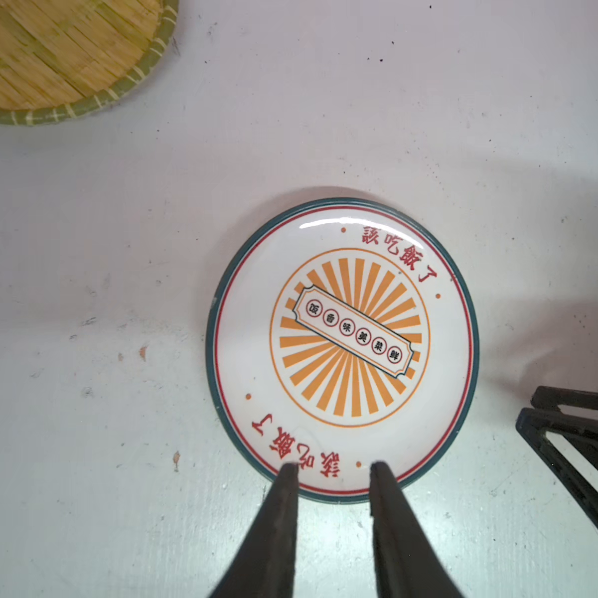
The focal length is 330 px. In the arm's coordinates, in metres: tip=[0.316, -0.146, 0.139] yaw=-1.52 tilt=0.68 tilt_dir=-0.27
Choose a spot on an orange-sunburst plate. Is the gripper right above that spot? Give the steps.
Orange-sunburst plate: at (342, 341)
Going straight down, the gripper lands at: (286, 412)
Gap right in the image ≈ 0.038 m
Gap up in the image ≈ 0.042 m
Image right, in the arm's axes = (cos(yaw), sin(yaw)) = (cos(-1.52), sin(-1.52)) = (0.051, -0.999)
Image up, in the arm's axes = (-sin(yaw), cos(yaw)) = (0.999, 0.051)
Move = gap right × image right + gap up × image up = 0.038 × (0.051, -0.999) + 0.042 × (0.999, 0.051) = (0.044, -0.036) m
Goal = tip + move = (0.316, -0.146) + (0.044, -0.036) = (0.360, -0.182) m
Distance to move = √(0.044² + (-0.036)²) = 0.057 m
Lined up (within 0.02 m)? 0.057 ≥ 0.02, so no
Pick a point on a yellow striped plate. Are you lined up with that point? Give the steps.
Yellow striped plate: at (8, 51)
Going straight down, the gripper lands at: (286, 412)
Gap right in the image ≈ -0.169 m
Gap up in the image ≈ 0.202 m
Image right, in the arm's axes = (cos(yaw), sin(yaw)) = (cos(-1.52), sin(-1.52)) = (0.051, -0.999)
Image up, in the arm's axes = (-sin(yaw), cos(yaw)) = (0.999, 0.051)
Move = gap right × image right + gap up × image up = -0.169 × (0.051, -0.999) + 0.202 × (0.999, 0.051) = (0.193, 0.179) m
Goal = tip + move = (0.316, -0.146) + (0.193, 0.179) = (0.509, 0.033) m
Distance to move = √(0.193² + 0.179²) = 0.263 m
Lined up (within 0.02 m)? 0.263 ≥ 0.02, so no
